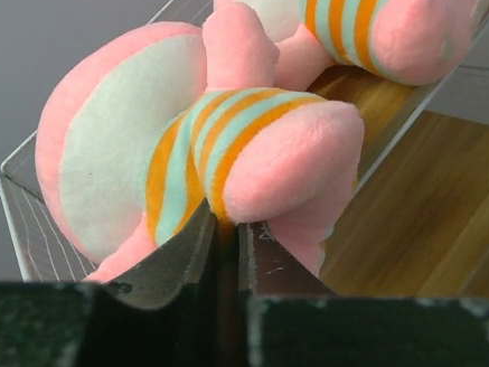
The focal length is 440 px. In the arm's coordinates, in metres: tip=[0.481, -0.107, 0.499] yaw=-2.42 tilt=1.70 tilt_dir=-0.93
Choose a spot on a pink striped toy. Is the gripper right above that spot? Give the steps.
Pink striped toy: pixel (175, 143)
Spot straight below the gripper: (234, 209)
Gap right in the picture ≈ -0.011 m
Gap up in the picture ≈ 0.019 m
Picture right, in the arm's axes = (cos(yaw), sin(yaw)) = (cos(-2.42), sin(-2.42)) = (-0.751, -0.661)
Picture up, in the arm's axes = (-sin(yaw), cos(yaw)) = (0.661, -0.751)
Move = gap right × picture right + gap up × picture up = -0.011 × (-0.751, -0.661) + 0.019 × (0.661, -0.751) = (0.021, -0.007) m
Target = tip + move = (0.481, -0.107) + (0.021, -0.007) = (0.502, -0.114) m
Distance to move = √(0.021² + (-0.007)²) = 0.022 m
Lined up (within 0.02 m)? 0.022 ≥ 0.02, so no
